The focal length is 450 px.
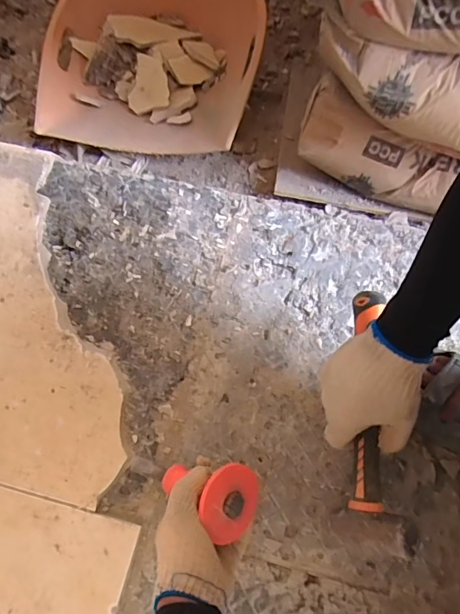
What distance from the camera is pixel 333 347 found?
0.607m

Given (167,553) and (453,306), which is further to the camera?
(453,306)

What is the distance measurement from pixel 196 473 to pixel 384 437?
7.94 inches

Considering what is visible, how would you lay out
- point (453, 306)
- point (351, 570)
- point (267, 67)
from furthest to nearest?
point (267, 67) → point (351, 570) → point (453, 306)

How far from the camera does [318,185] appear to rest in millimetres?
795

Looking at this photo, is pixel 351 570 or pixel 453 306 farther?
pixel 351 570

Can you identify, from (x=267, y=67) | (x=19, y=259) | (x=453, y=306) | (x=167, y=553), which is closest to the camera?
(x=167, y=553)

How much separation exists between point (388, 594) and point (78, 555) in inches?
14.22

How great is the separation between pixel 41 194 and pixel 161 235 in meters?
0.208

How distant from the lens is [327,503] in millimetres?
518

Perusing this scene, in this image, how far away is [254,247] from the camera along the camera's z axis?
67.9 centimetres

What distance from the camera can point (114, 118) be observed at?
2.970ft

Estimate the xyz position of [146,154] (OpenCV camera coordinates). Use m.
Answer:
(-0.150, -0.267, 0.839)

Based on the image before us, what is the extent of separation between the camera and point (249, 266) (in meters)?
0.666

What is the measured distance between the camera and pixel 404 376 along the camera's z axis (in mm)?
439

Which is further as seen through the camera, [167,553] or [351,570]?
[351,570]

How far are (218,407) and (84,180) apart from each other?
43.1cm

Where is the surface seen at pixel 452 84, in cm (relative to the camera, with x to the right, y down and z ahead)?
(26.5, -26.1, 57.9)

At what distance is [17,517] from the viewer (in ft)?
1.667

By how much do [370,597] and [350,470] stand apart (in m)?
0.142

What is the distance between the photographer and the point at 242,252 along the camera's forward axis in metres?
0.673

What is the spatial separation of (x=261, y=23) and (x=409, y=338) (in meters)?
0.637

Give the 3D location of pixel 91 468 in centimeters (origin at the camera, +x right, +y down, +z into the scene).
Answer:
(-17.3, 20.3, 53.4)
